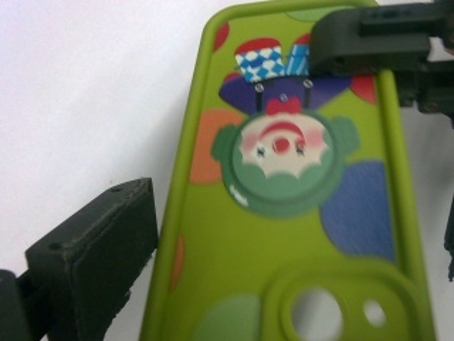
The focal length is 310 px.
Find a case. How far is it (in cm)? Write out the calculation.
Pixel: (285, 213)
Edge pixels: (173, 170), (409, 170)
Span in pixels = 409 - 173 = 236 px
Actual span ≈ 8.0 cm
Distance from the camera = focal length · actual span / span in pixels = 310 · 8.0 / 236 = 10.5 cm
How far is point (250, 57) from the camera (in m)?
0.129
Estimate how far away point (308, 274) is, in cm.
9.1
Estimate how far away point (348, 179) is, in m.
0.103
